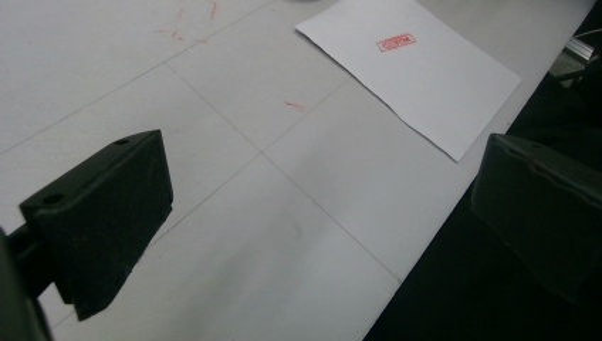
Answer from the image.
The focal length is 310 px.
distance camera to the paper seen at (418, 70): 0.235 metres.
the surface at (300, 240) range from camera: 0.167 metres.
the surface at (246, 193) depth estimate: 0.173 metres.
